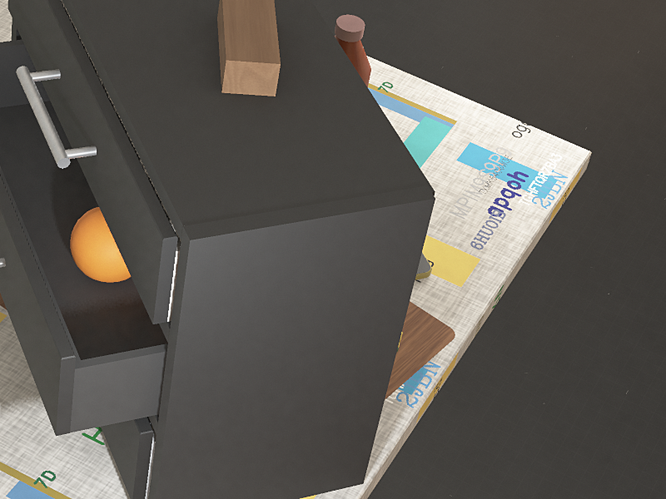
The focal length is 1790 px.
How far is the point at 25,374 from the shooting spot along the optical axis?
5.509 ft

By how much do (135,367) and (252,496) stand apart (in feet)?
0.69

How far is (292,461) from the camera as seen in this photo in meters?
1.58

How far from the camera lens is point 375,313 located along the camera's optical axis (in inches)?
58.12

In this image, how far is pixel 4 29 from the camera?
2.06 metres

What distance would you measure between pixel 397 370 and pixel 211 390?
1.105 feet

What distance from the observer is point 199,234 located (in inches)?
52.57

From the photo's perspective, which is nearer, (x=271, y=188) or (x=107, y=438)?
(x=271, y=188)

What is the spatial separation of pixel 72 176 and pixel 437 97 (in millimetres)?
552

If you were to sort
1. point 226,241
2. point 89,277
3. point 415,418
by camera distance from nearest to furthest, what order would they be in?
point 226,241
point 89,277
point 415,418

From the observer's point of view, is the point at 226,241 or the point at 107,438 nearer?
the point at 226,241

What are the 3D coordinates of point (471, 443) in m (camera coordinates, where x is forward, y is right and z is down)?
(2.747, 0.213, 0.299)

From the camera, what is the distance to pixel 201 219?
1349 mm

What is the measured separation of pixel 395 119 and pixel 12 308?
65.1cm

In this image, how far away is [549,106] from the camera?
341.1 cm

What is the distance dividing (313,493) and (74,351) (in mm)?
304

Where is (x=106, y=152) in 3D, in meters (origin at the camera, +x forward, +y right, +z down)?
(1.455, -0.184, -0.079)

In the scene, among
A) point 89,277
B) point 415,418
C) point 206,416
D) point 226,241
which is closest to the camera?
point 226,241

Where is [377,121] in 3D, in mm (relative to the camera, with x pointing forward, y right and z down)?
(1468, 37, -106)

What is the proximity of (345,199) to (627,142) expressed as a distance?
205.4cm

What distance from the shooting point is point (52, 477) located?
1595 mm

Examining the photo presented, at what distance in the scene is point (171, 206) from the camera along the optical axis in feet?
4.46
